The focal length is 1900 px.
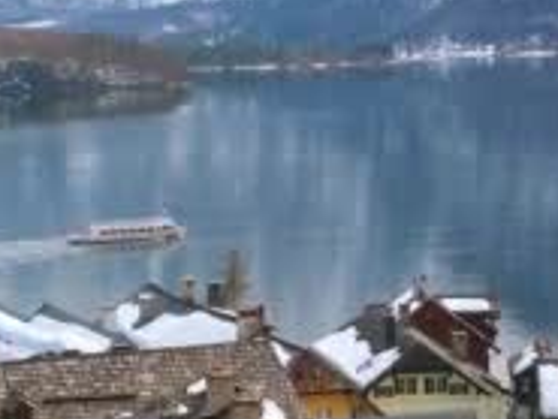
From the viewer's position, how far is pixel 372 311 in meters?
71.5

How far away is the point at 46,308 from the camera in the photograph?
2926 inches

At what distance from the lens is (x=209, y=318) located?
67.1 metres

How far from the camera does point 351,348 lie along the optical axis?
6887 cm

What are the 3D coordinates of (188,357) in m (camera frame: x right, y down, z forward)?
(-1.93, 3.16, 40.55)

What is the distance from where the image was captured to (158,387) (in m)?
39.4

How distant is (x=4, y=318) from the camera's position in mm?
70302

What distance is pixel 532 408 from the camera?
6801 cm

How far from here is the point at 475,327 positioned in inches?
3065

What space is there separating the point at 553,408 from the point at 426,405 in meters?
4.28

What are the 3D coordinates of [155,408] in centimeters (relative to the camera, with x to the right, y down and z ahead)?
(-247, 398, 3792)

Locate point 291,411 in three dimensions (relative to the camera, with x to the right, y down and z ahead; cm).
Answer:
(25, 416, 3921)

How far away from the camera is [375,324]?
6963cm
